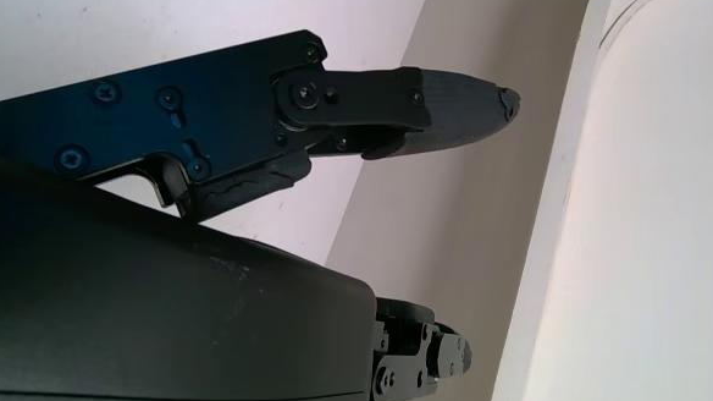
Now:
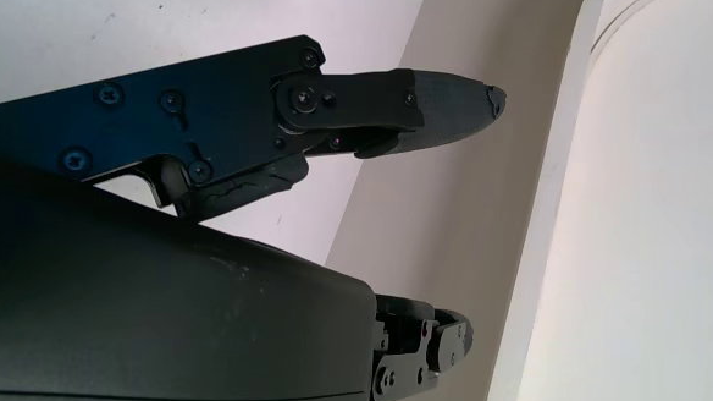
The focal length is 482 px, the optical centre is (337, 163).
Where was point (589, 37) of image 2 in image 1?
[599, 27]
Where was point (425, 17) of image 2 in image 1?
[432, 9]
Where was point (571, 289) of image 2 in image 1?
[581, 283]
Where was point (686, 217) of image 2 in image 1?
[700, 209]
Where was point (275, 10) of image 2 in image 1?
out of view
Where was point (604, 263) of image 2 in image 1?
[615, 257]
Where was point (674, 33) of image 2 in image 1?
[687, 22]
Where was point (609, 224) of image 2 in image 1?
[620, 217]
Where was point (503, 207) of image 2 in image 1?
[510, 199]
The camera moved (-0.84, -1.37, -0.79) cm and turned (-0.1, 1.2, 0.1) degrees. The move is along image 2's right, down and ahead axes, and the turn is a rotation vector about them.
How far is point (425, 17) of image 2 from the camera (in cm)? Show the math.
Same point in image 1: (432, 9)
Lens distortion: small
Corrected for the turn = (432, 9) rotated by (0.1, -1.2, -0.1) degrees = (421, 9)
Disparity in y = 9 - 17 = -8 px, too small to triangulate
Depth by eye: about 85.7 cm
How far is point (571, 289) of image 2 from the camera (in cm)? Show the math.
Same point in image 1: (581, 283)
Lens distortion: small
Corrected for the turn = (581, 283) rotated by (0.1, -1.2, -0.1) degrees = (569, 280)
Disparity in y = 280 - 289 = -9 px, too small to triangulate
Depth by eye: about 66.7 cm
